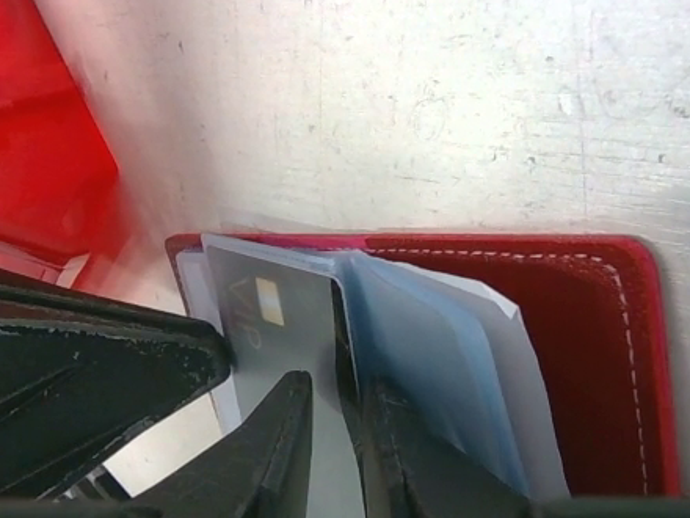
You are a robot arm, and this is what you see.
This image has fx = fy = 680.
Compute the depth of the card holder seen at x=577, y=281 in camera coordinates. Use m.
0.098m
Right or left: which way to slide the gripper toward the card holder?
right
